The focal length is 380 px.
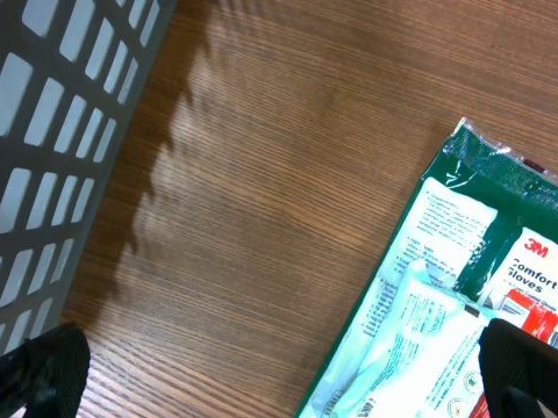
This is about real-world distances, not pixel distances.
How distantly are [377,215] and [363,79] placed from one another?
97 millimetres

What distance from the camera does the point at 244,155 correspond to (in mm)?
268

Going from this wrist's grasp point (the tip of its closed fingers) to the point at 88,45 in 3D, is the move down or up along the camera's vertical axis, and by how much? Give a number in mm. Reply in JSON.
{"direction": "up", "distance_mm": 104}

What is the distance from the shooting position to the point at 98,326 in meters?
0.266

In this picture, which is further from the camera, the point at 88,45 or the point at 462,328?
the point at 462,328

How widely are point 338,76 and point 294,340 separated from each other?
190 mm

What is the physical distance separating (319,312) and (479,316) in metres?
0.102

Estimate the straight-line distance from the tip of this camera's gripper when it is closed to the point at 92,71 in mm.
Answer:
151

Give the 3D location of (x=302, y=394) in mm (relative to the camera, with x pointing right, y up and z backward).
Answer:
(17, -130, -263)

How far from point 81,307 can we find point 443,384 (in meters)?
0.246

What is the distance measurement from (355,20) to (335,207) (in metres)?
0.135

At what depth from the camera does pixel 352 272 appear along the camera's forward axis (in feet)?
0.868

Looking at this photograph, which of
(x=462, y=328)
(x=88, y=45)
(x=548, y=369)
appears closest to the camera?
(x=548, y=369)

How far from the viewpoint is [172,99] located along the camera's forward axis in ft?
0.884

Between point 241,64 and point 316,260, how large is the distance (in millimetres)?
149

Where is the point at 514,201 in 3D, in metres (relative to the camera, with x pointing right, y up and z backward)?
(0.160, 0.005, -0.253)

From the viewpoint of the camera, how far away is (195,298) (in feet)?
0.871

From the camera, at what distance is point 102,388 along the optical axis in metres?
0.265

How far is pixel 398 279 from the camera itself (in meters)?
0.250

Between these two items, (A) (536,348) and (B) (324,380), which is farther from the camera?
(B) (324,380)

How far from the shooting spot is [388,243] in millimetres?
262

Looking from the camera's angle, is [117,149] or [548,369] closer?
[548,369]

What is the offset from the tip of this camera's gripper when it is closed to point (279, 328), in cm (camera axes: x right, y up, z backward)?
(0.0, -5.0, -16.9)

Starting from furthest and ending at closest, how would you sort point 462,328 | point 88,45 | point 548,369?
point 462,328
point 88,45
point 548,369

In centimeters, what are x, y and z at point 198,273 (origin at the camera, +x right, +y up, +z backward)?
(-5.7, -4.5, -26.6)

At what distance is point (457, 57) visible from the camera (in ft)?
0.879

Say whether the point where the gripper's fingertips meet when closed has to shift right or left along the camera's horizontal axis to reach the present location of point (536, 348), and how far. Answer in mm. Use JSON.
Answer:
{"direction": "right", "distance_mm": 50}
